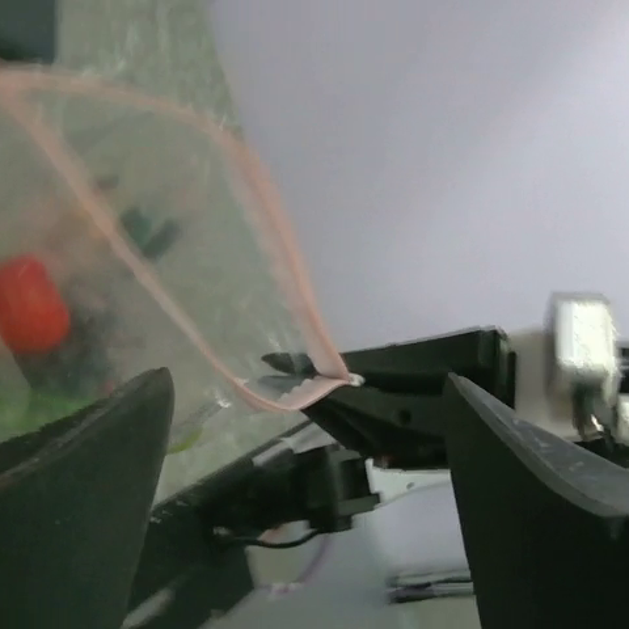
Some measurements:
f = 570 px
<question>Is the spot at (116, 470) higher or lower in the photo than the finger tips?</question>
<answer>lower</answer>
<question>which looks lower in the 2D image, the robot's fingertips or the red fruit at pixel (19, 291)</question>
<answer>the robot's fingertips</answer>
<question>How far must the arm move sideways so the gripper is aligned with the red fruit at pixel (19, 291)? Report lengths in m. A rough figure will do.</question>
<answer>0.17 m to the left</answer>
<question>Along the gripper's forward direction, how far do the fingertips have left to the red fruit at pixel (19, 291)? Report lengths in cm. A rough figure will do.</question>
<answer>around 13 cm</answer>
